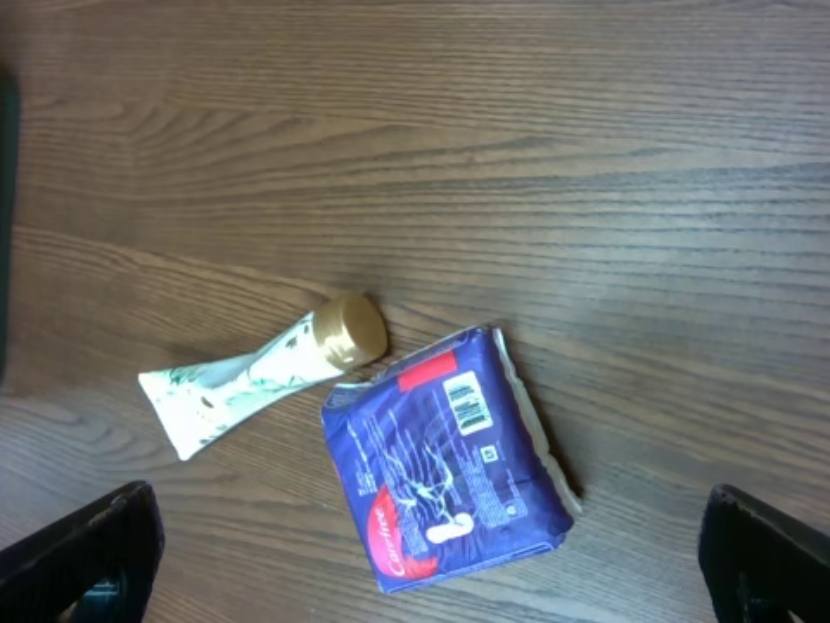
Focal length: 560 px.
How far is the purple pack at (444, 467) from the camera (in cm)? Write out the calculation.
Actual size: about 12.8 cm
Endpoints: (397, 362), (489, 567)
Size in the image = sqrt((489 - 397)^2 + (567 - 362)^2) = 225 px
Distance = focal length * actual size / size in the image = 560 * 12.8 / 225 = 31.9 cm
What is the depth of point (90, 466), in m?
0.513
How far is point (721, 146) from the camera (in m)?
0.315
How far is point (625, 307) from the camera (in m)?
0.336
